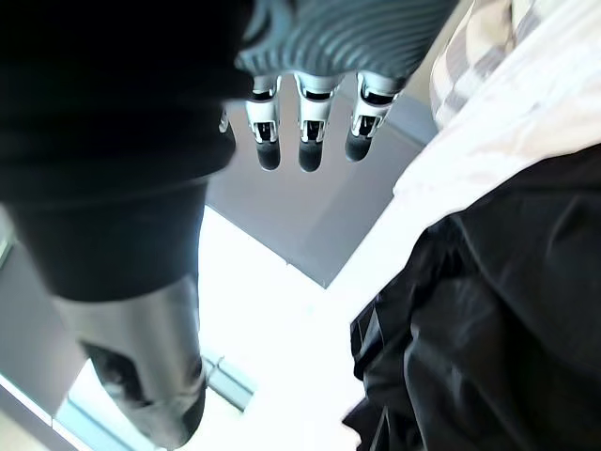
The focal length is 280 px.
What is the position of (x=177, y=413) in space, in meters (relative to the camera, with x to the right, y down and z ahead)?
(-0.031, 0.047, 0.075)

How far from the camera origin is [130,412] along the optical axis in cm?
7.0

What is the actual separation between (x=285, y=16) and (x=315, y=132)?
12.1cm

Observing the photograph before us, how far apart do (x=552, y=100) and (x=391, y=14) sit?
0.302 metres

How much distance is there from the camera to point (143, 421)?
2.88 inches

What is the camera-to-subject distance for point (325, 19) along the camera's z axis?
0.064 meters

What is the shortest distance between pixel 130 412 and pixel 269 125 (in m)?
0.156

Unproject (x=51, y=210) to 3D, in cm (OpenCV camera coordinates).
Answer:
(-4.0, -0.4, 4.7)

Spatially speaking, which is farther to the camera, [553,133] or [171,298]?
[553,133]

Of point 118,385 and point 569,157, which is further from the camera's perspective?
point 569,157

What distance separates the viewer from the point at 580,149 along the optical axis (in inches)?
9.99

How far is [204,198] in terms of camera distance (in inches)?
2.48

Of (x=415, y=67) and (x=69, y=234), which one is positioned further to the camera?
(x=415, y=67)

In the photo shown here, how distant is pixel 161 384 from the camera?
6.9cm

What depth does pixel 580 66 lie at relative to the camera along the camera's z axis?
236 millimetres

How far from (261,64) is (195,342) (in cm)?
7.4

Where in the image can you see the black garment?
(488, 310)

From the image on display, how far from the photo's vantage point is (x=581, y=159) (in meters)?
0.249
